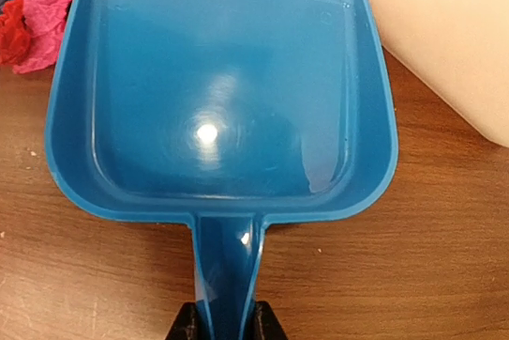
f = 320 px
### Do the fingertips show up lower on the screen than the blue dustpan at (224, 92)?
Yes.

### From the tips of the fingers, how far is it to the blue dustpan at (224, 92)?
That's about 3.1 in.

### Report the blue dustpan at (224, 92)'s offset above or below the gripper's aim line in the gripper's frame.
Move the gripper 2.3 in up.

